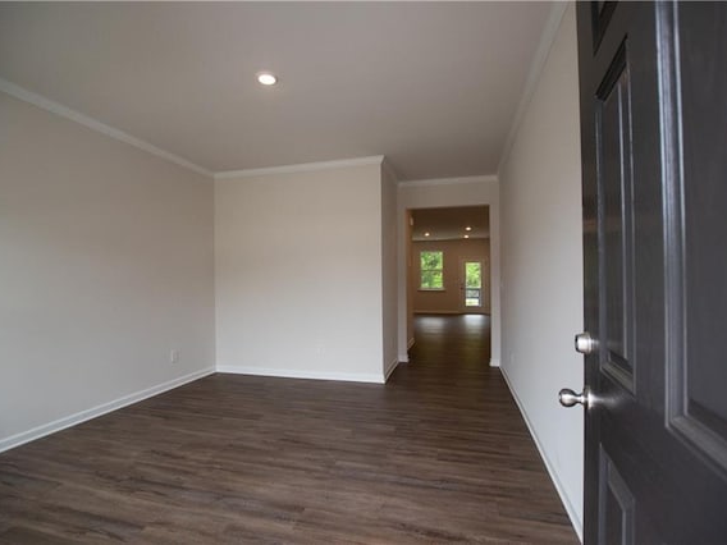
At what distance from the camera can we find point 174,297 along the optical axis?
156 inches

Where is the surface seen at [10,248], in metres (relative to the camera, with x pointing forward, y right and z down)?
(2.48, -2.51, -0.17)

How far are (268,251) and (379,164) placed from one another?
1755 millimetres

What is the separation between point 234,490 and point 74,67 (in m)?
2.82

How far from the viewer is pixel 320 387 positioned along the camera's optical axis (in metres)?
3.97

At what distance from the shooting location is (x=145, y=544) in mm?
1606

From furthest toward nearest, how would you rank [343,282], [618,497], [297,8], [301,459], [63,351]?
[343,282], [63,351], [301,459], [297,8], [618,497]

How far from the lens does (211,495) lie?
196 centimetres

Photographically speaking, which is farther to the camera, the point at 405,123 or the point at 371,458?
the point at 405,123

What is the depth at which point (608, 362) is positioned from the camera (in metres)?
0.76

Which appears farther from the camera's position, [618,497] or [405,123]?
[405,123]

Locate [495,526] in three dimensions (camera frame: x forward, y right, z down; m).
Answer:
(1.72, 0.63, 1.22)

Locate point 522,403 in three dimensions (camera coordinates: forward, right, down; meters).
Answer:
(3.09, 1.37, 1.13)

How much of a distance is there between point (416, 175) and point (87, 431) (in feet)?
14.6

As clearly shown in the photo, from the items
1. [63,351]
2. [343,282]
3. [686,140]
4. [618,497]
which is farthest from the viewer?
[343,282]

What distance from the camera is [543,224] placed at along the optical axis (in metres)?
2.25

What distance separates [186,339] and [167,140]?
2.20 metres

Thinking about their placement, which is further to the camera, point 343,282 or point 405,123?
point 343,282

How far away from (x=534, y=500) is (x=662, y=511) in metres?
1.71

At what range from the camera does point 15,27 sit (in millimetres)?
1887

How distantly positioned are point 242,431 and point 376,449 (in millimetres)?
1088

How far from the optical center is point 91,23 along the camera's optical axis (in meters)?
1.87

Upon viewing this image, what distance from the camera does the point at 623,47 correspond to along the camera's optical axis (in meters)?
0.64
